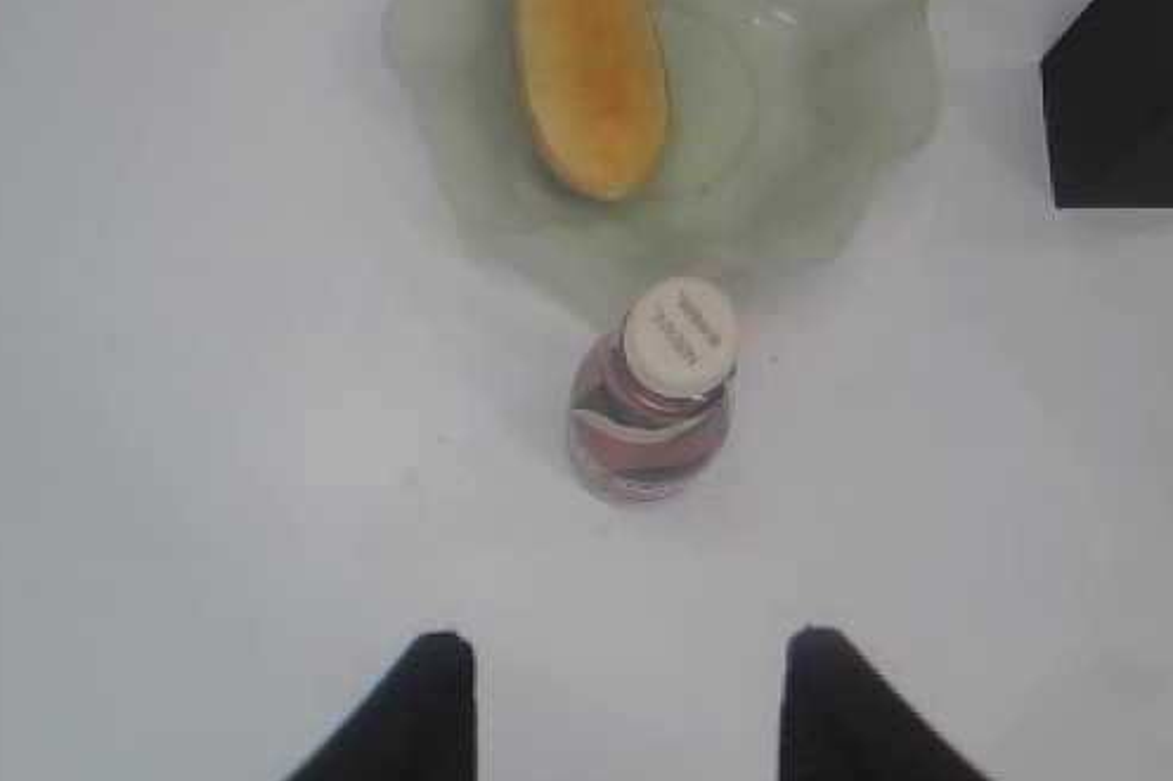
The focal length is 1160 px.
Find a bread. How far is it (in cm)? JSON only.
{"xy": [585, 22], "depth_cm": 44.5}
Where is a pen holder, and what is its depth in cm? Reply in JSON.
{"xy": [1145, 133], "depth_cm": 44.4}
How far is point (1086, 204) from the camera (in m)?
0.508
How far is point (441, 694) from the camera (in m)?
0.102
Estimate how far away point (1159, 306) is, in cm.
50.5
